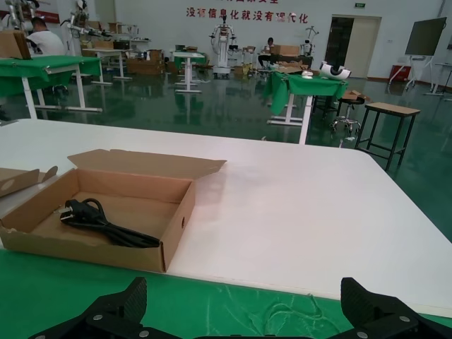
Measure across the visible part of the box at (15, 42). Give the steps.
Actual size ≈ 28.6 cm
Endpoints: (15, 30), (15, 58)
Size in pixels = 58 - 30 = 28 px
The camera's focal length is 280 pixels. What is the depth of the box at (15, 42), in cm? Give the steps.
Depth = focal length · actual size / size in pixels = 280 · 28.6 / 28 = 286.0 cm
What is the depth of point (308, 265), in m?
0.420
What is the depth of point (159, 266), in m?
0.375
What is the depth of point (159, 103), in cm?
447.6
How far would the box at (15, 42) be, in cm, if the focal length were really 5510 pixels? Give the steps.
Depth = focal length · actual size / size in pixels = 5510 · 28.6 / 28 = 5628.1 cm
